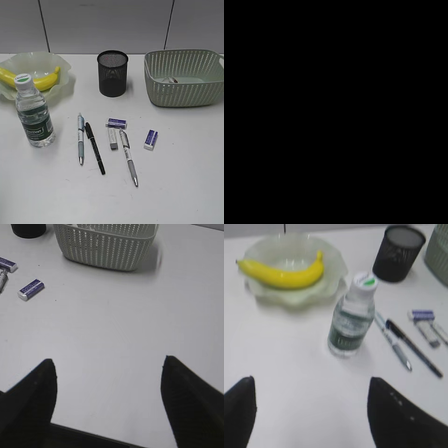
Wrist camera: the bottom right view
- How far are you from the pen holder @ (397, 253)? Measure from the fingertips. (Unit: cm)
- Close to 42.6 cm.
